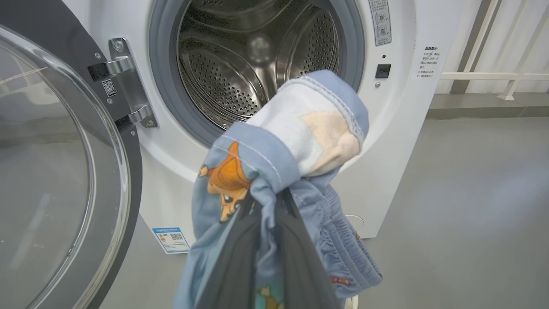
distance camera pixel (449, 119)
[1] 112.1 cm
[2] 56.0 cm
[1] 112.1 cm
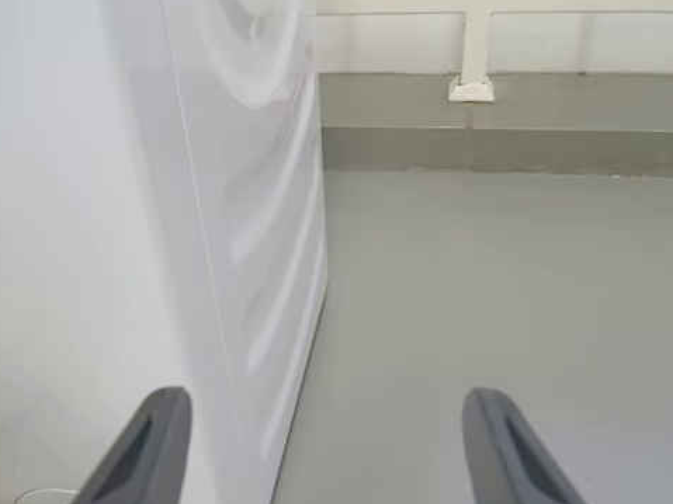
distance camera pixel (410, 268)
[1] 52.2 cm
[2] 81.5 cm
[2] 81.5 cm
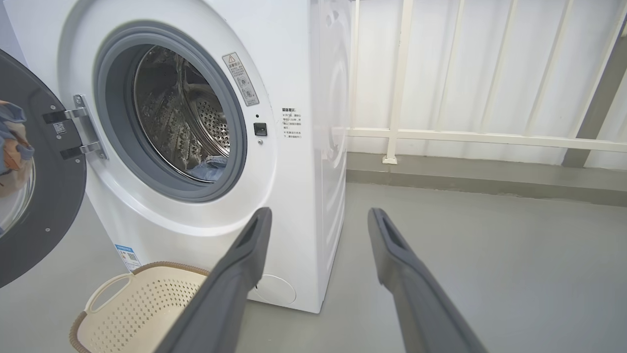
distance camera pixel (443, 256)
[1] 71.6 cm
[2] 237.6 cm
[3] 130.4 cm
[1] 71.6 cm
